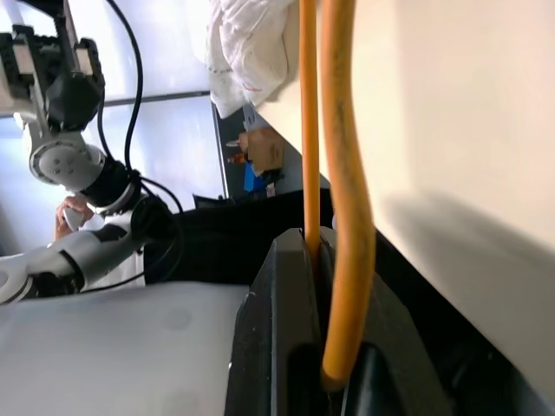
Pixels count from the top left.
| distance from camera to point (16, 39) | 274 millimeters |
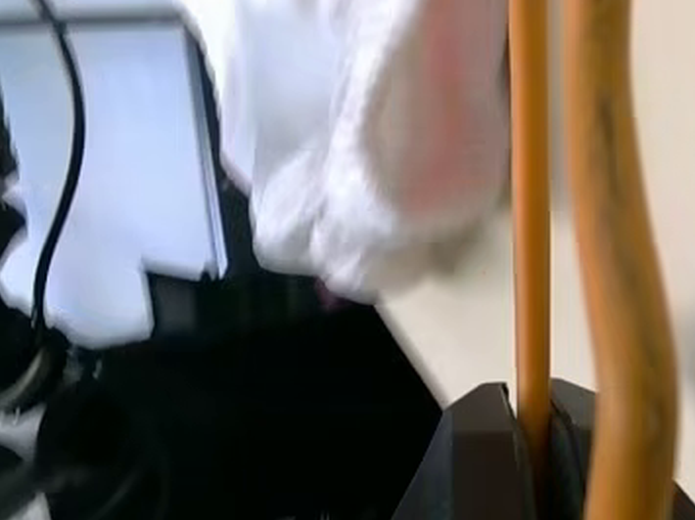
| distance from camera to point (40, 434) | 437 millimeters |
